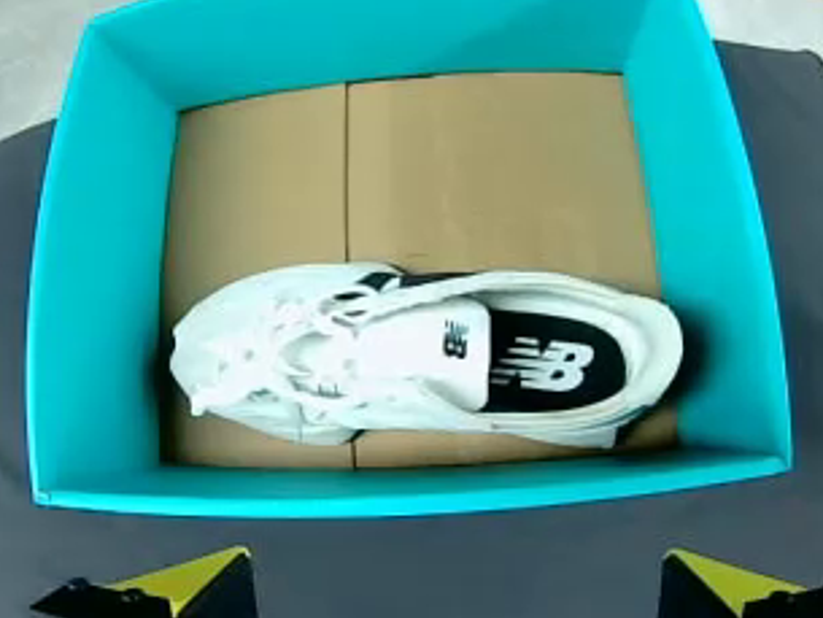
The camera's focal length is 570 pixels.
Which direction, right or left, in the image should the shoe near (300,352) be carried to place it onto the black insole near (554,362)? right
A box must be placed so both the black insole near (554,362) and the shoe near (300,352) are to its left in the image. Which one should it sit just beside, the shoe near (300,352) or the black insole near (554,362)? the black insole
